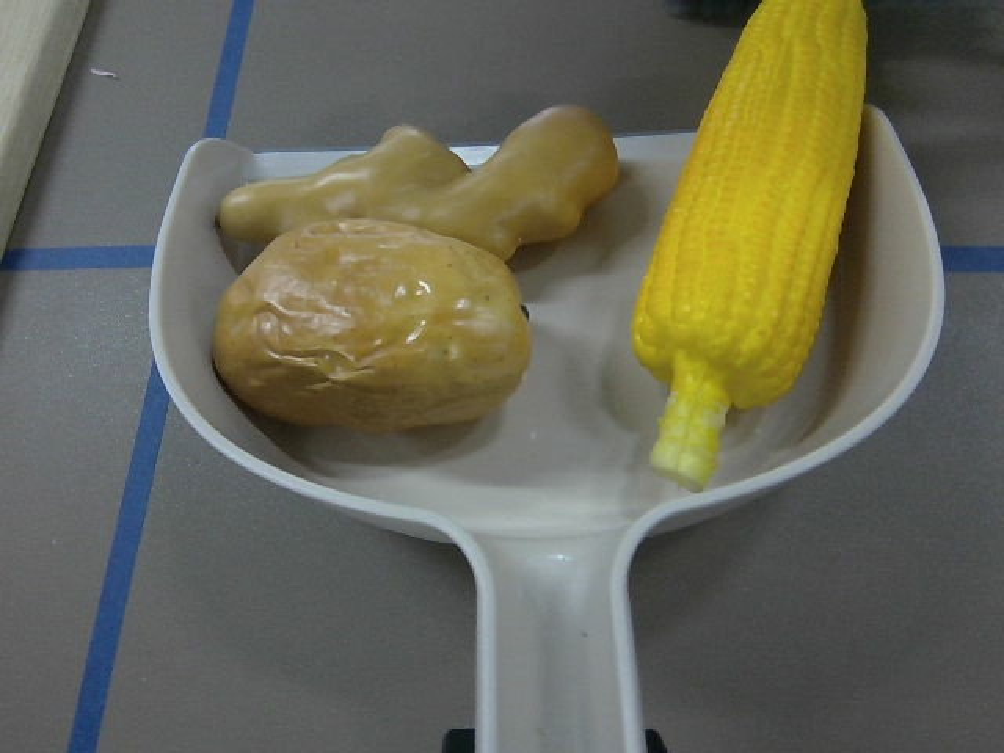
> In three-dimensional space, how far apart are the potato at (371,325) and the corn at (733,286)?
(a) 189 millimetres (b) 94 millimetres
(b) 94 millimetres
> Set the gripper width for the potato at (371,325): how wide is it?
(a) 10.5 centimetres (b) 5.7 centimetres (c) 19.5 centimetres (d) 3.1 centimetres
(b) 5.7 centimetres
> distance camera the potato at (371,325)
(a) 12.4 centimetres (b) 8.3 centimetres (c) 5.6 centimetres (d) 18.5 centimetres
(d) 18.5 centimetres
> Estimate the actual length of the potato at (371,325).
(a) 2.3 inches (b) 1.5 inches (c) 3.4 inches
(c) 3.4 inches
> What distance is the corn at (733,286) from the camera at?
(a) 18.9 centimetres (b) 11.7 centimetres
(a) 18.9 centimetres
